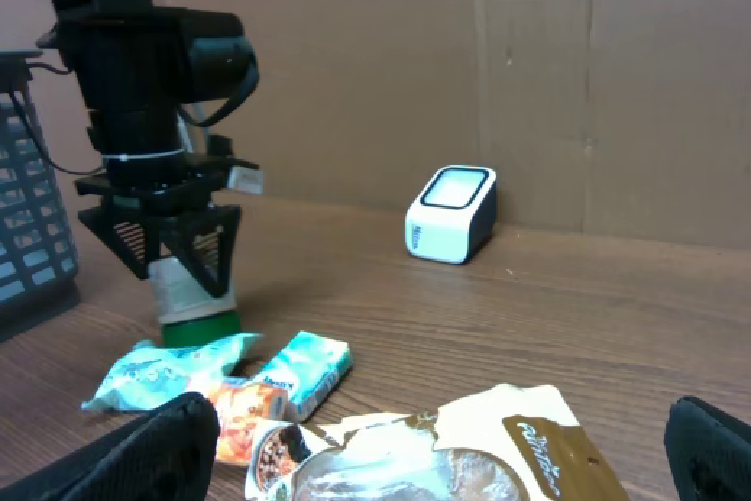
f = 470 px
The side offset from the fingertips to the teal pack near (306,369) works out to 11.0 centimeters left.
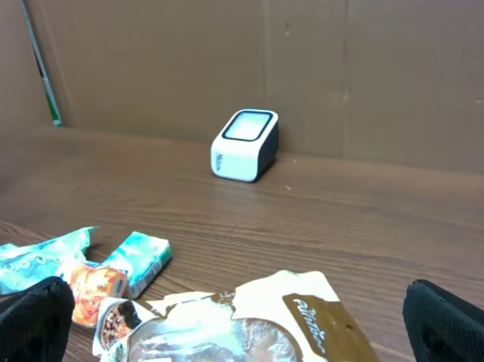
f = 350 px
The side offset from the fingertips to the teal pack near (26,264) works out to 23.7 centimeters left.
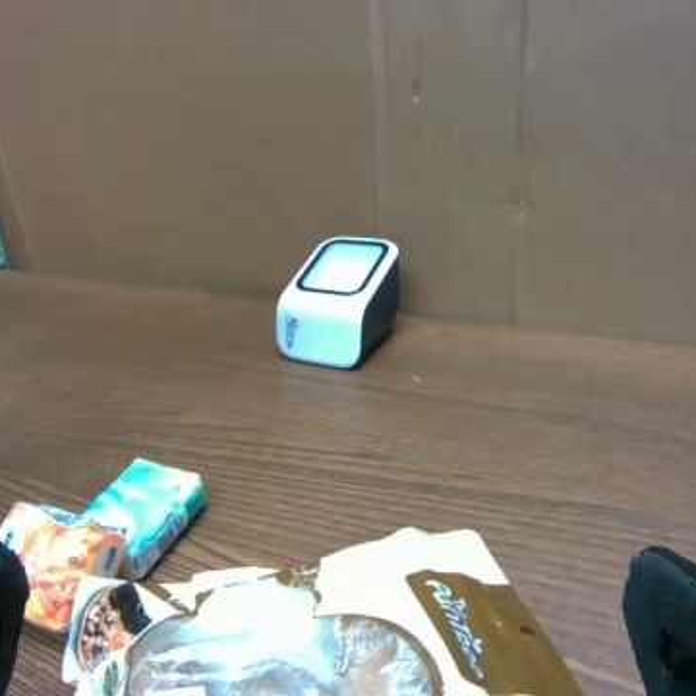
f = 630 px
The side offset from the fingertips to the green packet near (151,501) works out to 10.8 centimeters left.
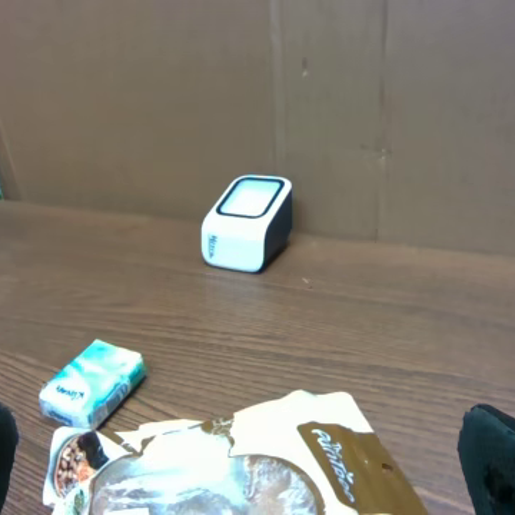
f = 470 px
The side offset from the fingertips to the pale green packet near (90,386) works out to 11.7 centimeters left.
